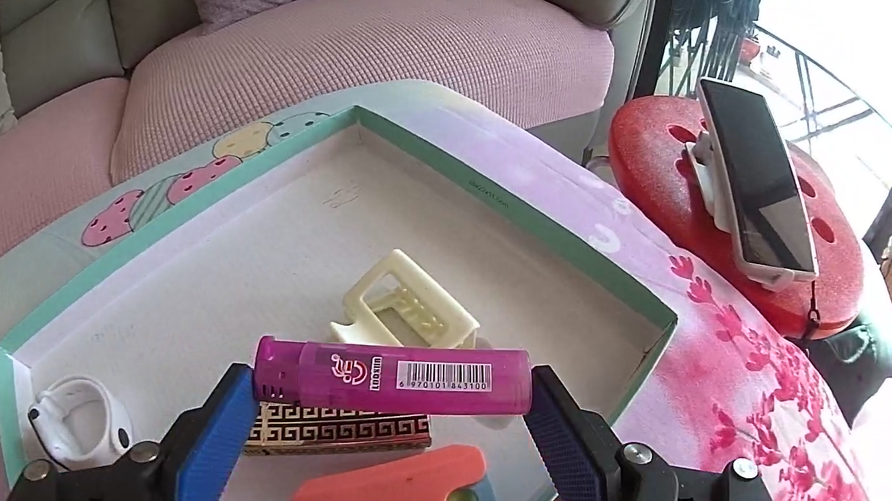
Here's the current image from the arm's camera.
Question: What does the pink lighter measure across? Report lengths in inches.
Answer: 0.7 inches

Question: How far into the scene is the pink lighter, counting from the camera? Report lengths in inches.
Answer: 4.3 inches

